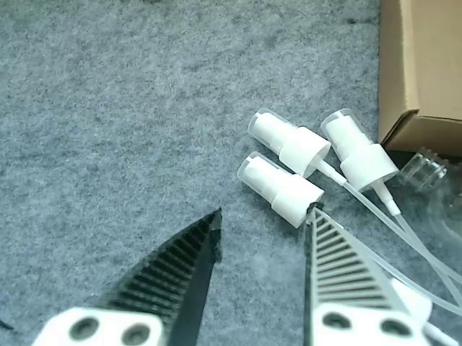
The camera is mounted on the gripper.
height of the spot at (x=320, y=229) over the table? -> About 5.5cm
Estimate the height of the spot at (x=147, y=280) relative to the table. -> About 7.9cm
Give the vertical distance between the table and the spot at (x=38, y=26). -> About 0.0cm
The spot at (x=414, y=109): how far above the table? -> About 4.3cm
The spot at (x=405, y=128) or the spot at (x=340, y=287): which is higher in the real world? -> The spot at (x=340, y=287)
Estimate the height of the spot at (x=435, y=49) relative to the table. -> About 4.2cm
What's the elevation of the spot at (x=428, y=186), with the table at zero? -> About 1.9cm
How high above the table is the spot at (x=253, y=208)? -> About 0.0cm
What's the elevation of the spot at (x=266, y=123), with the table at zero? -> About 1.5cm
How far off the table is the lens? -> About 17.3cm
